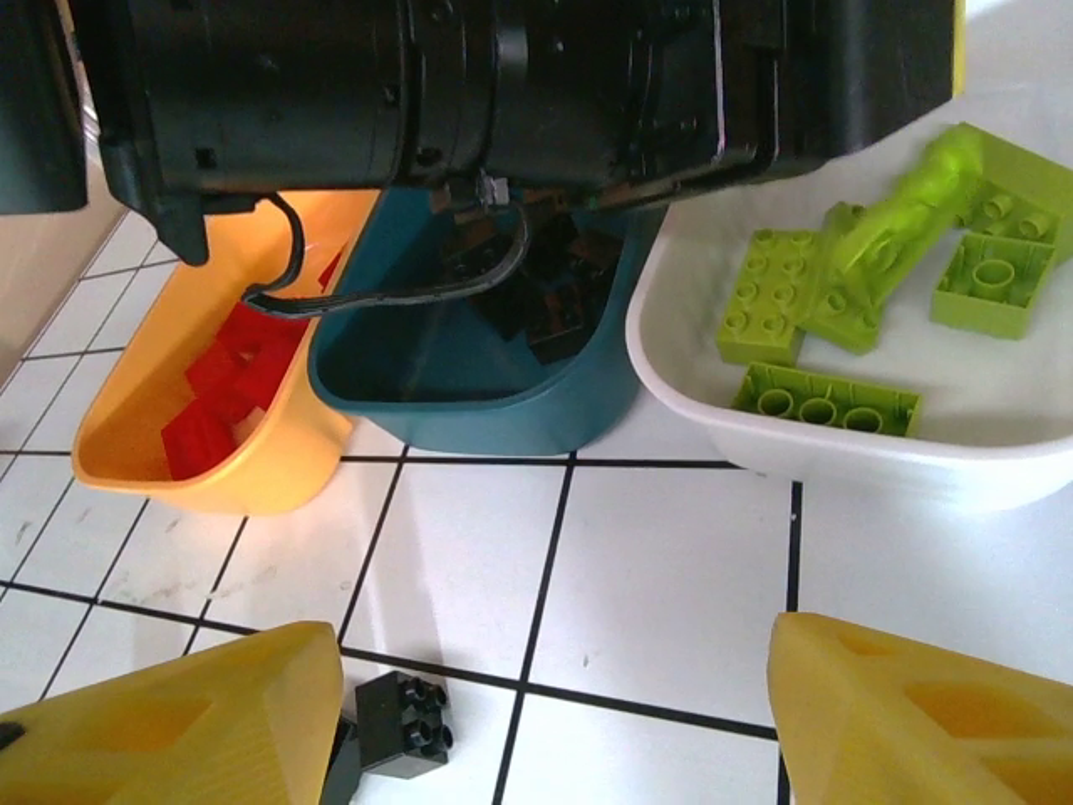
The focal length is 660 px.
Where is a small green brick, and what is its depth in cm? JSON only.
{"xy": [780, 393], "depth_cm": 25.7}
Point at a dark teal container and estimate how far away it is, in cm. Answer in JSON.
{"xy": [430, 373], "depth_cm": 37.5}
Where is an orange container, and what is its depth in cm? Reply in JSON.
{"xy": [289, 460], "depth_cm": 33.4}
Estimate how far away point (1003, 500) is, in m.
0.21
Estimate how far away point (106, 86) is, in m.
0.12
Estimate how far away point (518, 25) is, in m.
0.13
